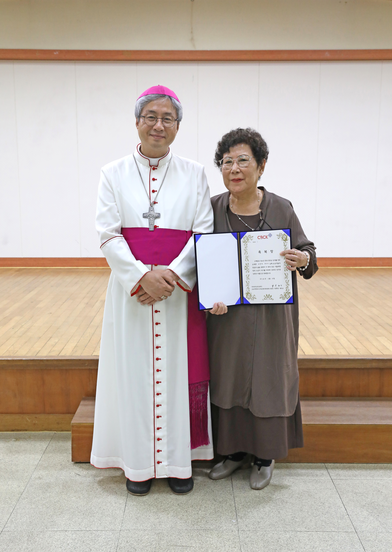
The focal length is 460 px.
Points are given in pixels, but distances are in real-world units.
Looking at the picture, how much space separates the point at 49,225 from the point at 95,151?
104 cm

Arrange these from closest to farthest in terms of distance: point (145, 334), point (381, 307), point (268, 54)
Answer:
point (145, 334)
point (381, 307)
point (268, 54)

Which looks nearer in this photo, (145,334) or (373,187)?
(145,334)

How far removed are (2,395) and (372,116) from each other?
4907mm

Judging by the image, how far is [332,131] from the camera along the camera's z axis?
5414mm

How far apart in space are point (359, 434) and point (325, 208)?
375cm

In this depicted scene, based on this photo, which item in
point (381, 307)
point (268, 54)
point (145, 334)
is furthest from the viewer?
point (268, 54)

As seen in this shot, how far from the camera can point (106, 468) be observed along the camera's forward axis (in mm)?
2242

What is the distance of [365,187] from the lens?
555 cm

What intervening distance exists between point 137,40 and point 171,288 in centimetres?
426

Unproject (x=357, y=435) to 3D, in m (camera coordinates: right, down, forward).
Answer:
(0.80, 0.79, 2.29)

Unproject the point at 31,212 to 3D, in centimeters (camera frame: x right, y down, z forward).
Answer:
(-197, -77, 555)

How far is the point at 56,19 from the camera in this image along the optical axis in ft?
16.9

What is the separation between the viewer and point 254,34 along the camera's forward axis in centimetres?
515

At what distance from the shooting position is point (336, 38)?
5176 mm

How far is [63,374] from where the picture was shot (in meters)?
2.57

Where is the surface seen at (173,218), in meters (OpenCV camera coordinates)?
(-0.09, -0.24, 1.96)

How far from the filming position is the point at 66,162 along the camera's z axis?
5453 mm

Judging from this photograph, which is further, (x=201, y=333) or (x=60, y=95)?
(x=60, y=95)

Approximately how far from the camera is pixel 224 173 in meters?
1.90

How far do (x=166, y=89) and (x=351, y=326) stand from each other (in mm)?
2141

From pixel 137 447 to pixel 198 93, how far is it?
4.38 m

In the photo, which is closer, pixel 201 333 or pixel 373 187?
pixel 201 333
